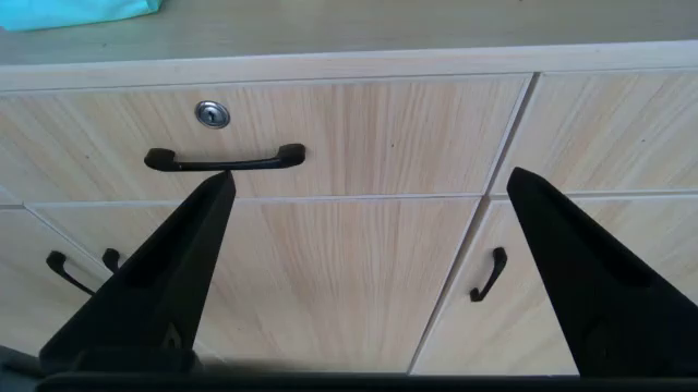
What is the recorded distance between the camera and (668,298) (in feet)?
0.24

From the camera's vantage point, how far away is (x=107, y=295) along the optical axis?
0.07 metres

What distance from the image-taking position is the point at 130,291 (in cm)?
7.4

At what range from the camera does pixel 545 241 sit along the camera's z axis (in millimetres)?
103
